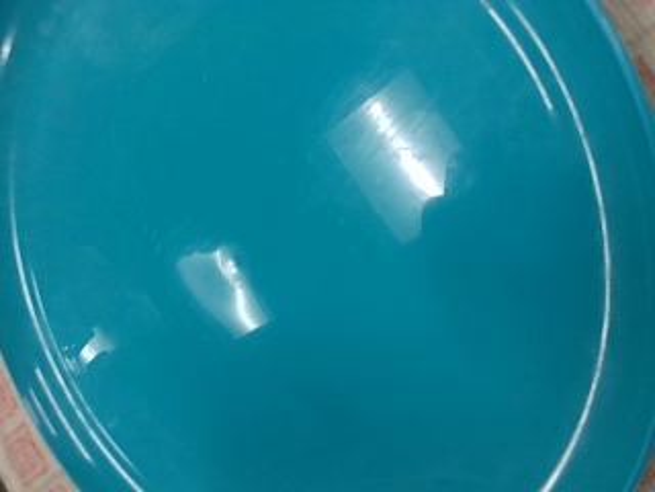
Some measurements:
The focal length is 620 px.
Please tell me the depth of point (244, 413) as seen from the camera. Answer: 149 millimetres
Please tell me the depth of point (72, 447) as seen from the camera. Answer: 178 millimetres
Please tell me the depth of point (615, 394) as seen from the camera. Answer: 104 millimetres
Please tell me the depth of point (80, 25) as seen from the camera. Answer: 151 millimetres
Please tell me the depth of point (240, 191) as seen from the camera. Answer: 138 millimetres
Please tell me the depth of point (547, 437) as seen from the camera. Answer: 112 millimetres
